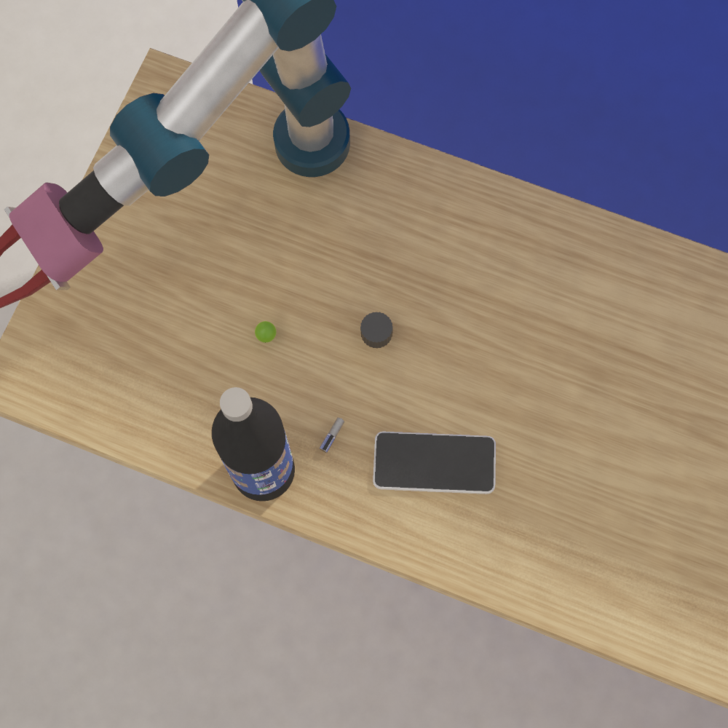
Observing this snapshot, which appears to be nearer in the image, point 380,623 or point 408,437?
point 408,437

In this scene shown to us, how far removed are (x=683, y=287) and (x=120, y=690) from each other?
135.6 centimetres

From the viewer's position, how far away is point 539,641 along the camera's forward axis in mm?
2360

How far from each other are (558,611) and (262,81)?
1157 mm

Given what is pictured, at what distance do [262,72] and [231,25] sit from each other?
0.599 feet

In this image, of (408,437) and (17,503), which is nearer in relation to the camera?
(408,437)

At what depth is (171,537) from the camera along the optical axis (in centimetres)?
242.9

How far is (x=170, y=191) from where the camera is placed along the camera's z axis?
1.36 m

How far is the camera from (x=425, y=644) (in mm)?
2362

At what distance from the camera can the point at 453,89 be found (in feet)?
6.47

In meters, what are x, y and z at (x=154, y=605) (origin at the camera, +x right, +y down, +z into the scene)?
(-0.399, 0.460, 2.390)

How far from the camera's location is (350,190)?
5.279ft

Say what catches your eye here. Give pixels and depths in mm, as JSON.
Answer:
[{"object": "cap", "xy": [376, 330], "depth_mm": 1527}, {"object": "ball", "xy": [265, 331], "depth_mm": 1526}]

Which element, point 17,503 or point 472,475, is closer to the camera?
point 472,475

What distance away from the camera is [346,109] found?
7.129 ft

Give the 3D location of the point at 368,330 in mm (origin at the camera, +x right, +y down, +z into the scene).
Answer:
(5, -40, 1527)

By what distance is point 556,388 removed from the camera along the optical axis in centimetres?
152.6

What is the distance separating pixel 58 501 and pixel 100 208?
4.017 feet
